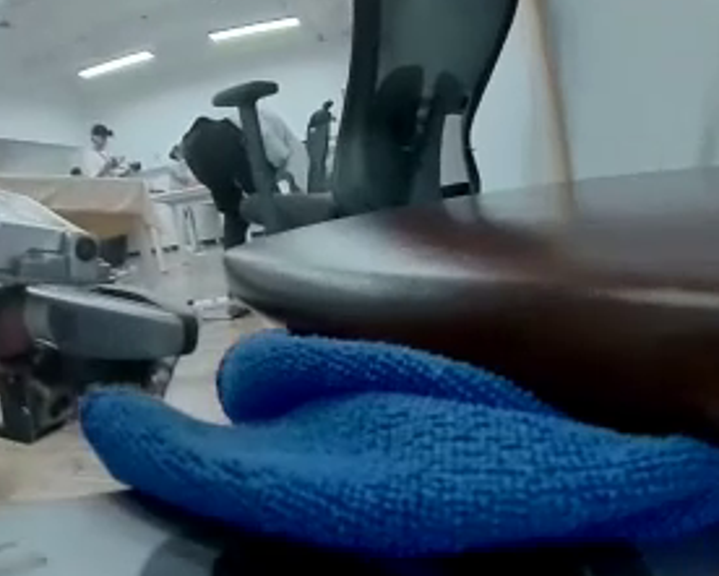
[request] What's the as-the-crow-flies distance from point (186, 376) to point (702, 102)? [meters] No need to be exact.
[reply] Going straight from point (186, 376) to point (702, 102) covers 1.38 m.
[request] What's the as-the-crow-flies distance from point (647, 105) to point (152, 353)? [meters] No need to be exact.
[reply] Going straight from point (647, 105) to point (152, 353) covers 0.70 m.
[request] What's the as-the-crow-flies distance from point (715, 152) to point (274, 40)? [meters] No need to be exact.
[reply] Going straight from point (715, 152) to point (274, 40) covers 5.44 m.
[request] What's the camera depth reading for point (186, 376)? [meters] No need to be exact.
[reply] The photo places point (186, 376) at a depth of 1.19 m.
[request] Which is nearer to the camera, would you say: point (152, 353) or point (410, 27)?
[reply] Of the two, point (152, 353) and point (410, 27), the one nearest the camera is point (152, 353).
